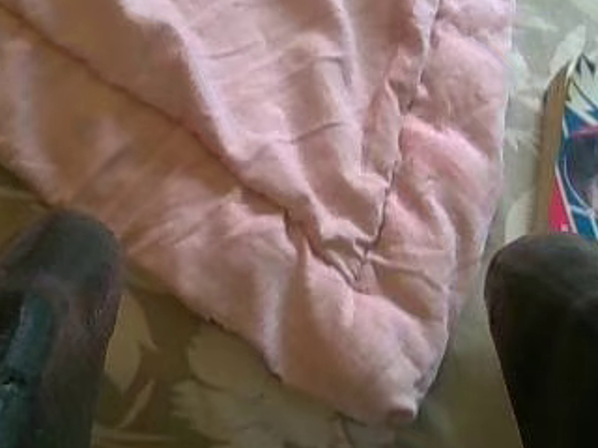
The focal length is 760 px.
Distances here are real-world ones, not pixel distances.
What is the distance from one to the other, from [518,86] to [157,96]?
170 mm

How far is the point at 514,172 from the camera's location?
1.097 ft

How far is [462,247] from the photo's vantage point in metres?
0.308

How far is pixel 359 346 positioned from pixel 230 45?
0.134m

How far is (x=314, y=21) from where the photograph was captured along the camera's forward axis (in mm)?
333

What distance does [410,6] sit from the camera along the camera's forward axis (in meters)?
0.343

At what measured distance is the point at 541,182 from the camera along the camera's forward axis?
332 millimetres

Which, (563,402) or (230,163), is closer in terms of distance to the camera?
(563,402)

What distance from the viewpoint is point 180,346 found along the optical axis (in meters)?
0.308

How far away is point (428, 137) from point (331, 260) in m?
0.073

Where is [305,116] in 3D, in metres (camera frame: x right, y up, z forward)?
(0.002, 0.044, 0.312)

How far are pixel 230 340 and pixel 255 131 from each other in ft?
0.275

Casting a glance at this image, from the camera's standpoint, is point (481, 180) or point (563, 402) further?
point (481, 180)

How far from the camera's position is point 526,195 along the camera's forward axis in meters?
0.331

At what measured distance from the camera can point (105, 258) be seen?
93mm

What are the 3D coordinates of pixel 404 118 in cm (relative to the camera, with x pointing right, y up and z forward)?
(4.5, 4.5, 32.9)

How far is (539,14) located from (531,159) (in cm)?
9.3

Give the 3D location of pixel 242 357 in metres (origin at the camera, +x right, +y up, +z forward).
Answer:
(-0.024, -0.054, 0.302)

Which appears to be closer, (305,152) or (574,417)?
(574,417)

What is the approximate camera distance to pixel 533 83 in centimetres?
36.1

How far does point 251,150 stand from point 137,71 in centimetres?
5.5
